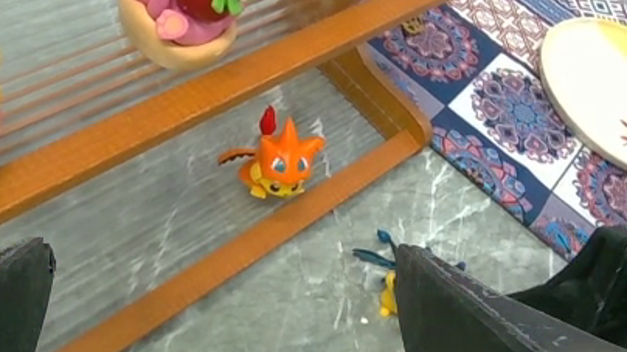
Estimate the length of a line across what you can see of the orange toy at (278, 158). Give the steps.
Actual size ≈ 4.1 cm
Endpoints: (257, 138), (304, 183)
Size in pixels = √((304 − 257)² + (183 − 138)²) = 65 px
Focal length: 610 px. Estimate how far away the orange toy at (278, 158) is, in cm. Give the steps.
Depth = focal length × actual size / size in pixels = 610 × 4.1 / 65 = 38.5 cm
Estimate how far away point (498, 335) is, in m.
0.09
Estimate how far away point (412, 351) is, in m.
0.13
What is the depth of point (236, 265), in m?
0.39
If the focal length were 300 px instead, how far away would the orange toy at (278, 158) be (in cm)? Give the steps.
Depth = focal length × actual size / size in pixels = 300 × 4.1 / 65 = 18.9 cm
